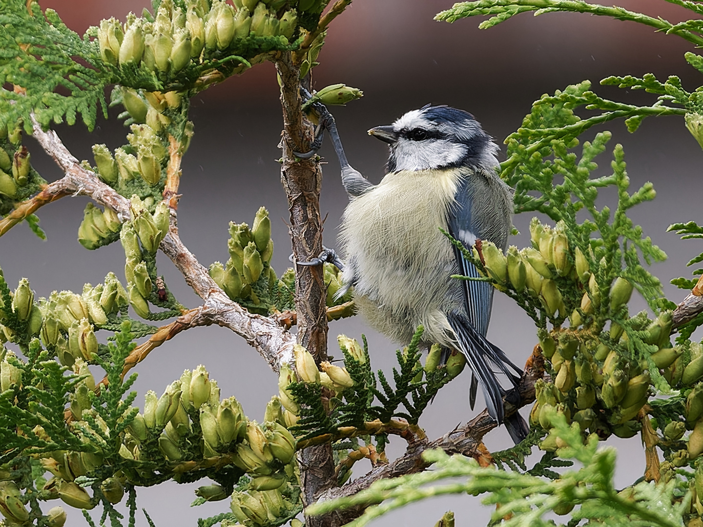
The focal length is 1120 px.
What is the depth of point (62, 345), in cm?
27.1
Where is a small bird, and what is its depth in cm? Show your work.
Position in the image: (418, 242)
Endpoints: (406, 113), (516, 442)
Span in the image = √((516 - 406)² + (442 - 113)²) = 347 px
Physical span ≈ 10.8 cm
Distance from the camera = focal length · physical span / span in the image = 1120 · 10.8 / 347 = 34.9 cm
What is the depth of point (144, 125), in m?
0.312
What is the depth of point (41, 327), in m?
0.273
